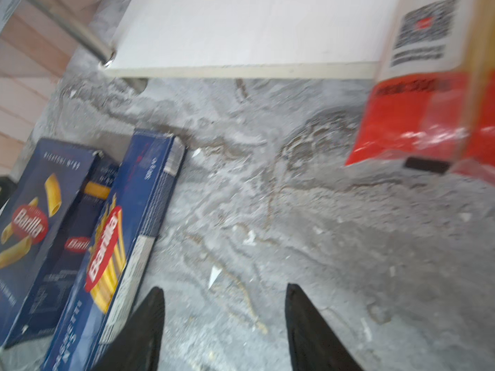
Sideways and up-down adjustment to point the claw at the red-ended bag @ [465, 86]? 0.108 m right, then 0.070 m up
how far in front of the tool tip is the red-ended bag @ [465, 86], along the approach about 0.042 m
